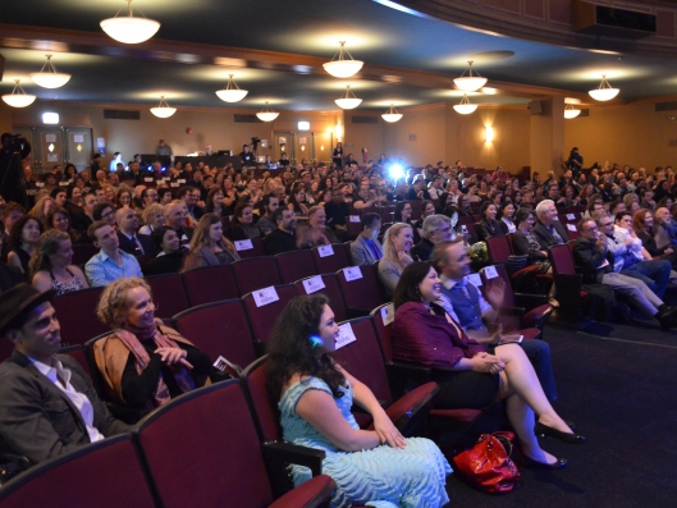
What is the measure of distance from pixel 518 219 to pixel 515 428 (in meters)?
3.54

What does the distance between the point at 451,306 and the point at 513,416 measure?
0.64 metres

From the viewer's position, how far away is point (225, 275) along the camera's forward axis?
152 inches

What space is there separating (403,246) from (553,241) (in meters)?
2.50

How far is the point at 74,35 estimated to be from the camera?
7169mm

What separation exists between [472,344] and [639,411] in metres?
1.16

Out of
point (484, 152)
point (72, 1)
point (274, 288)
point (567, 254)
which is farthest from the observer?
point (484, 152)

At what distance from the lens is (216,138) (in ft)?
59.3

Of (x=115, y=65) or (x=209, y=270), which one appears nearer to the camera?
(x=209, y=270)

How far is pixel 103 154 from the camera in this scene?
16.2 meters

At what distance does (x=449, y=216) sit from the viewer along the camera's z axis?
5.92 meters

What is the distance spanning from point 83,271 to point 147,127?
14228 mm

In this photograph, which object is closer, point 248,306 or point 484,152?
point 248,306

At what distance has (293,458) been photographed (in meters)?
1.77

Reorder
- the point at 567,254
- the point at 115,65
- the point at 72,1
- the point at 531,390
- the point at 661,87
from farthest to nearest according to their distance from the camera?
the point at 661,87, the point at 115,65, the point at 72,1, the point at 567,254, the point at 531,390

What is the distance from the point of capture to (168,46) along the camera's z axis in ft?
25.7

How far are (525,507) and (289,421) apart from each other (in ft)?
3.58

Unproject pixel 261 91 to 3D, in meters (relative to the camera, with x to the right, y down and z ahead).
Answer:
(-1.78, -3.78, 13.62)

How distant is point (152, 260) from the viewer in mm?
4052

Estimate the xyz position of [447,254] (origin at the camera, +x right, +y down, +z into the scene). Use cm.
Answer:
(58, 0, 310)

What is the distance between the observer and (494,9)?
771 cm

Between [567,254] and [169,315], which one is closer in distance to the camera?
[169,315]

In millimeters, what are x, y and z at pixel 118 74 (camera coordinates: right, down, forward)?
(-4016, -3271, 10779)
